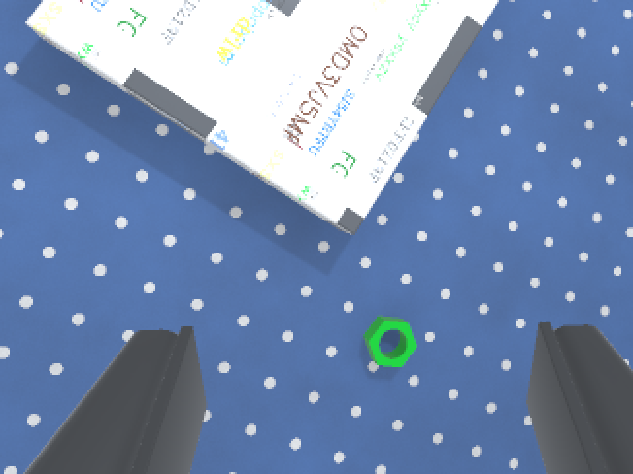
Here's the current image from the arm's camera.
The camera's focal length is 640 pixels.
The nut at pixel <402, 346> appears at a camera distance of 29 cm.
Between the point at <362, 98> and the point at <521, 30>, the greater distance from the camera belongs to the point at <521, 30>.
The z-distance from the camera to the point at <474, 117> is 29 cm.
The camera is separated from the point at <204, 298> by 28 cm.
